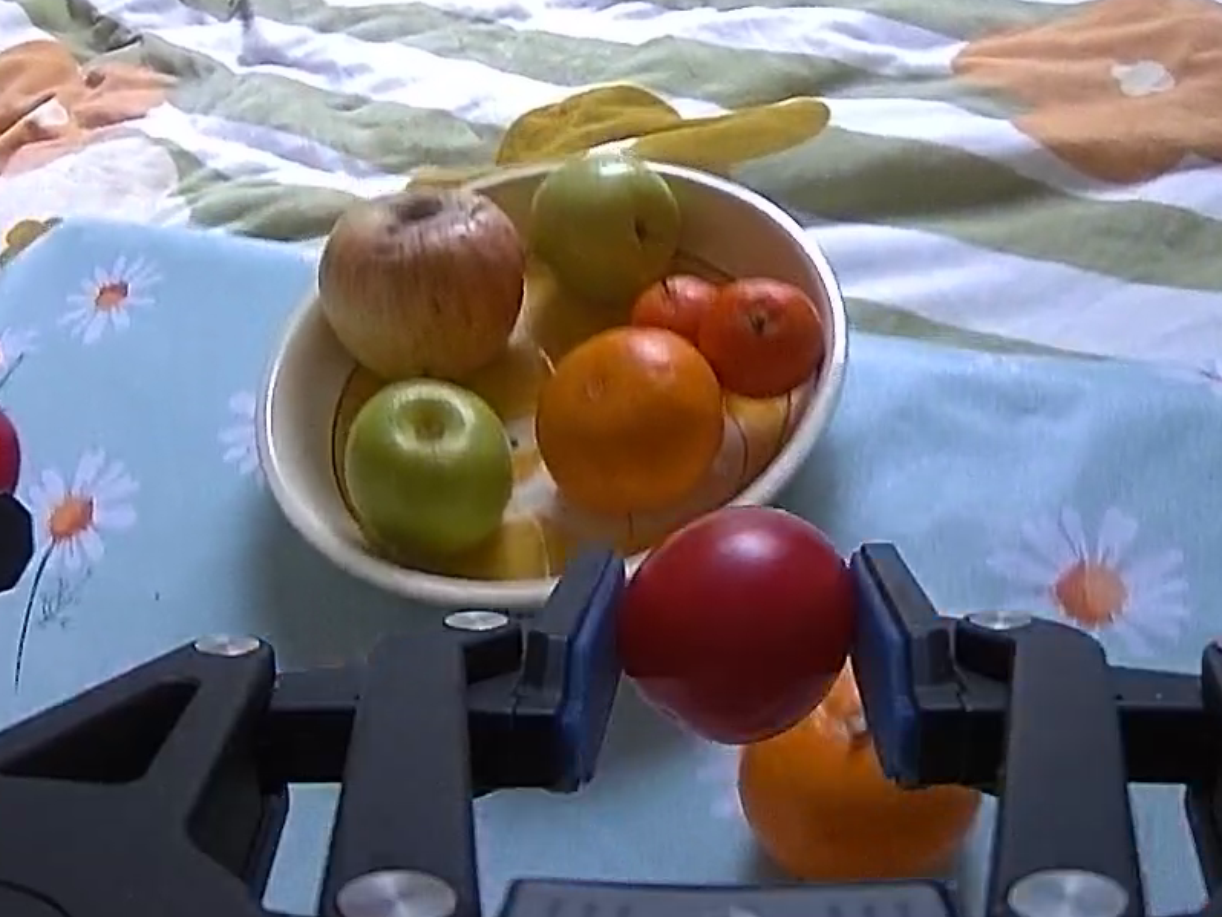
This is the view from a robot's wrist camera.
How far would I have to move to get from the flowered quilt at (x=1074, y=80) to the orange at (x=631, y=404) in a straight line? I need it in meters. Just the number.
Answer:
0.612
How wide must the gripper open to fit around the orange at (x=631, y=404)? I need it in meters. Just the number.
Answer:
0.058
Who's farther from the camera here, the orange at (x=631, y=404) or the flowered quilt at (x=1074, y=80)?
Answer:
flowered quilt
